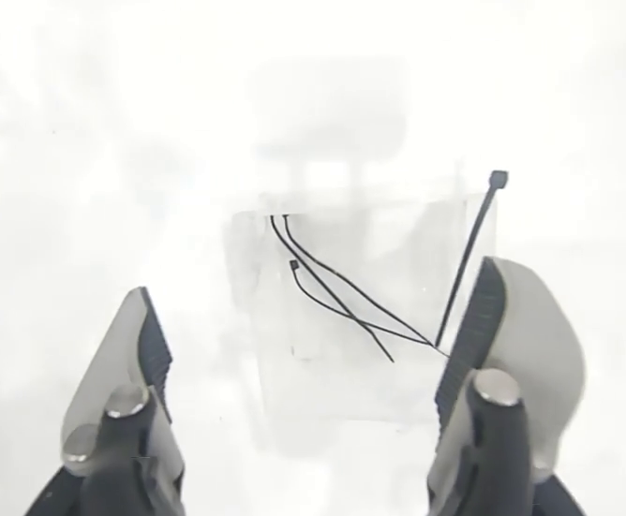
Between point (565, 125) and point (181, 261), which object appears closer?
point (565, 125)

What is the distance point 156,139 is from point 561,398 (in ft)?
0.605

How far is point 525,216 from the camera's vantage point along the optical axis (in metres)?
0.176

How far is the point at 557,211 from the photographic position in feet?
0.569

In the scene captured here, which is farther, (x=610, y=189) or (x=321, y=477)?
(x=321, y=477)

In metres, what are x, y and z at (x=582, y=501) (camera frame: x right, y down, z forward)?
(0.139, 0.126, 0.211)

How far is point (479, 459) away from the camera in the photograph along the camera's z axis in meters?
0.070

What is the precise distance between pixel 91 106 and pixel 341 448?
0.215m

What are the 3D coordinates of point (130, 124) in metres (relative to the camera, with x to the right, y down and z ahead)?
(-0.084, -0.061, 0.193)

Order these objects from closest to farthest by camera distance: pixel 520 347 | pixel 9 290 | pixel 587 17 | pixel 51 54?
pixel 520 347 < pixel 587 17 < pixel 51 54 < pixel 9 290

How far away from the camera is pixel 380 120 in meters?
0.175

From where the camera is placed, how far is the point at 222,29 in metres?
0.175

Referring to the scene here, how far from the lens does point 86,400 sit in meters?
0.088

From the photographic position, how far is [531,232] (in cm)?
17.7

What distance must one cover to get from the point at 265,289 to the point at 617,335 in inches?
6.29

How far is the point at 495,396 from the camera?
0.262ft

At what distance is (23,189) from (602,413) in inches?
12.05
